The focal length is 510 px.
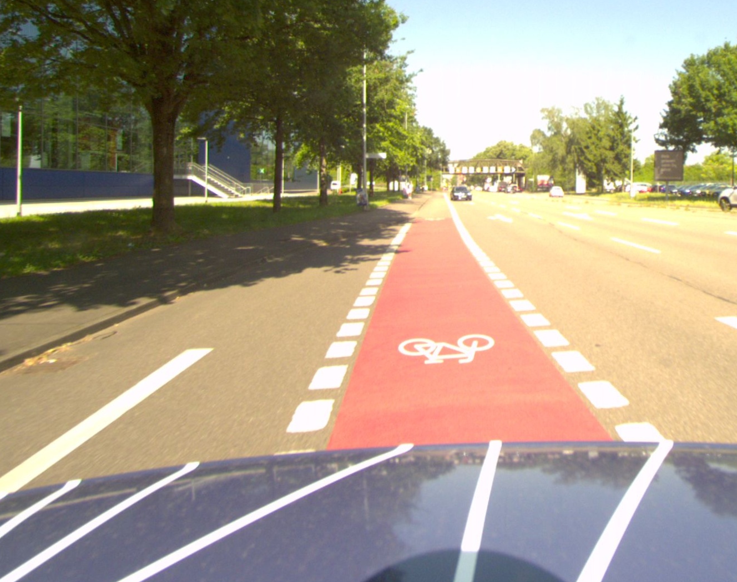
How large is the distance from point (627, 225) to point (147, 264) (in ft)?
47.8

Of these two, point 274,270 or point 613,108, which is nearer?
point 274,270

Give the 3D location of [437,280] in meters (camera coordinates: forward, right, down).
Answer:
(9.08, 1.28, -0.18)

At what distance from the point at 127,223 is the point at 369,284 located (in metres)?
14.5

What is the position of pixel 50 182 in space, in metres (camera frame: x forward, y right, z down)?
(32.90, -16.94, -6.42)

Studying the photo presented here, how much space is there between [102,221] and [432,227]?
1155cm

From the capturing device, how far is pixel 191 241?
51.0 feet

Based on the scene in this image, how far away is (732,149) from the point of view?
3481 centimetres

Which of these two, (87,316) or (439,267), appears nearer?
(87,316)

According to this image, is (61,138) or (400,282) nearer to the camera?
(400,282)

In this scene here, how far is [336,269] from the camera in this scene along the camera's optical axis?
36.3 ft

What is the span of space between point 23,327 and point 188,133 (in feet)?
66.5

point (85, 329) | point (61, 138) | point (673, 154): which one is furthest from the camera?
point (61, 138)

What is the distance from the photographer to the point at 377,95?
3467cm

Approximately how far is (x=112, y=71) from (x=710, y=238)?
1558 centimetres

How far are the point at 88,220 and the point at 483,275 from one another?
1659 cm

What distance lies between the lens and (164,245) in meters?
15.0

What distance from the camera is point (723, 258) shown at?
9094mm

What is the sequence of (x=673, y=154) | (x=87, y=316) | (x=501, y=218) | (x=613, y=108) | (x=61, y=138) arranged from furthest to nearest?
(x=613, y=108), (x=61, y=138), (x=673, y=154), (x=501, y=218), (x=87, y=316)

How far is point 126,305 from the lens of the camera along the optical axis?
8.34 meters

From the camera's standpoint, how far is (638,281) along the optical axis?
758 centimetres

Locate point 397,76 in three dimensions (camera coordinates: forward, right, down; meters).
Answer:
(29.83, 1.77, -13.04)

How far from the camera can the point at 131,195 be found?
40.2m
